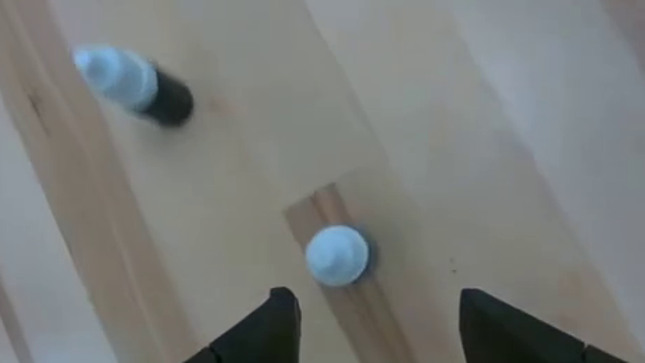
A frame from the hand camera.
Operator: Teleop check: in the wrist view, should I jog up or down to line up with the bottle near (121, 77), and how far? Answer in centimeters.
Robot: up by 5.1 cm
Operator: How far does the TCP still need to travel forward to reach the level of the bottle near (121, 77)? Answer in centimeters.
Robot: 5.1 cm
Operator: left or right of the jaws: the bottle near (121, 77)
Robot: left
